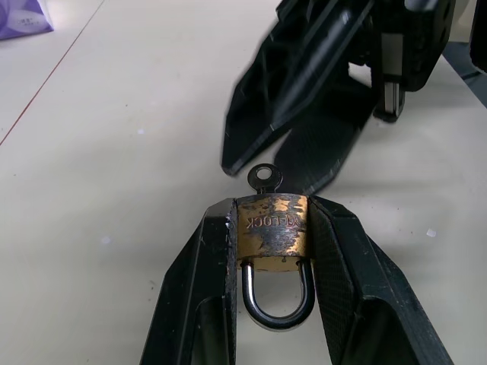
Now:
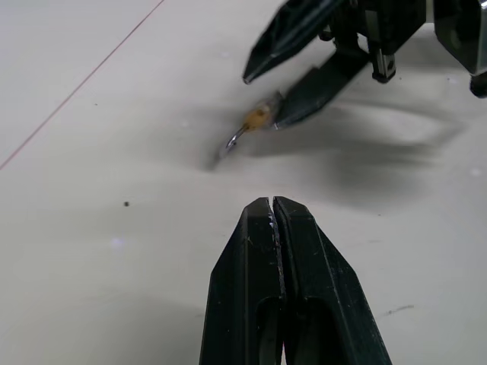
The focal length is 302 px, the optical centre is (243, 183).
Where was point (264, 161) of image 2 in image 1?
hidden
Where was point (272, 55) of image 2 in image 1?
moved
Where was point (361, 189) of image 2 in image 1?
hidden
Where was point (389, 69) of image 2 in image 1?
moved
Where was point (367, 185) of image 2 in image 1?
hidden
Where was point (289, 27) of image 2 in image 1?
moved
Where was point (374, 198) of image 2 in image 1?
hidden
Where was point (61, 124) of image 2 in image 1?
out of view
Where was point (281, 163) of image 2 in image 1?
hidden
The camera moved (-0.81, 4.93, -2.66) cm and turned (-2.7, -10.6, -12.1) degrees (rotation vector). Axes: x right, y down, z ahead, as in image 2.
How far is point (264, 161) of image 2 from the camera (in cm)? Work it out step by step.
Match in image 1: hidden, so can't triangulate
Depth by eye ≈ 18.4 cm
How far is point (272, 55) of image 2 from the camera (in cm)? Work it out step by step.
Match in image 1: it moved, so can't triangulate
Depth by eye ≈ 13.9 cm
